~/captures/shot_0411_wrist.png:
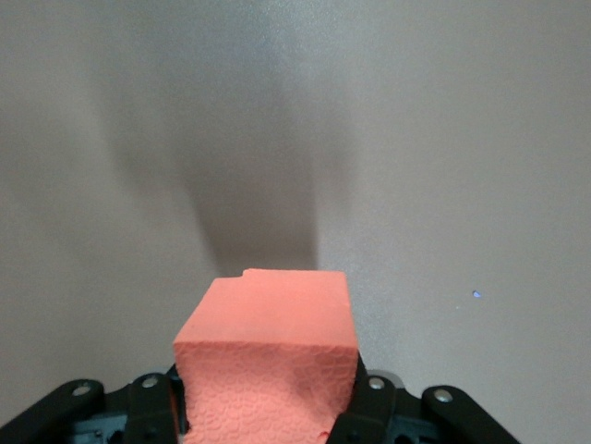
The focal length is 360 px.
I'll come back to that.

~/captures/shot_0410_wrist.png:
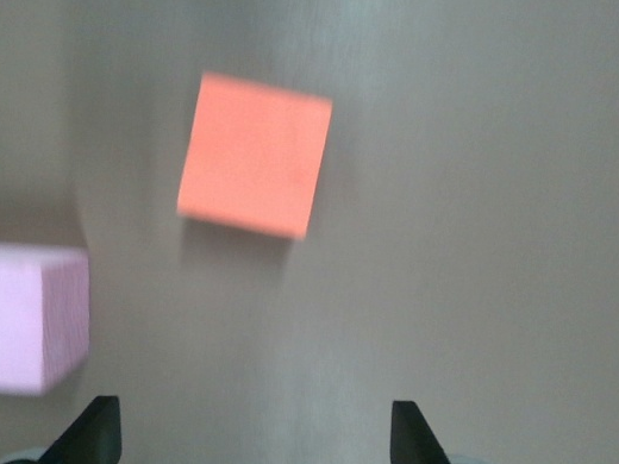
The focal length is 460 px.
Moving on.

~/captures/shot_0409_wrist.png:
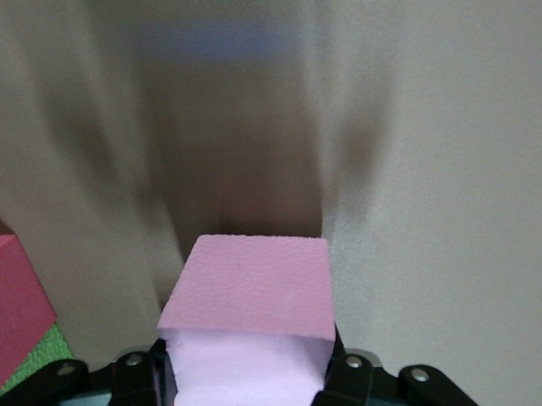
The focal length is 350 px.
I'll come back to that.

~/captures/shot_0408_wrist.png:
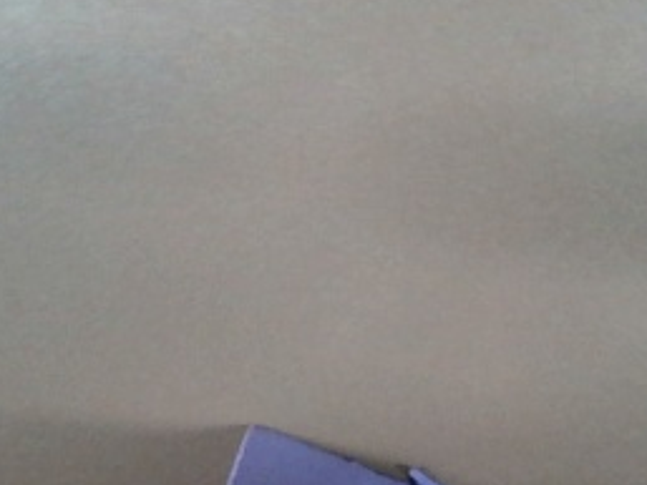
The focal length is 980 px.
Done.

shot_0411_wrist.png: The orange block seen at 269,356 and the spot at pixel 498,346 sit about 202mm from each other.
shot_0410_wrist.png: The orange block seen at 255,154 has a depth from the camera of 207mm.
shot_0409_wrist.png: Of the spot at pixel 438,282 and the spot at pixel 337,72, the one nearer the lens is the spot at pixel 337,72.
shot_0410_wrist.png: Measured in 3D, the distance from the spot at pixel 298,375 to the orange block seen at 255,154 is 142mm.
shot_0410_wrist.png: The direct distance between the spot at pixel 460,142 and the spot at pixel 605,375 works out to 174mm.
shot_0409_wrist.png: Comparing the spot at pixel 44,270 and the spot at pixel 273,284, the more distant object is the spot at pixel 44,270.
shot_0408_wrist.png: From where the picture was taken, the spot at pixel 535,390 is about 212mm away.
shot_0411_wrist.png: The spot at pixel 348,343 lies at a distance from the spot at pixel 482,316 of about 168mm.
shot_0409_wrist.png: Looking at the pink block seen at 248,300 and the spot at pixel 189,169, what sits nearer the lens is the pink block seen at 248,300.
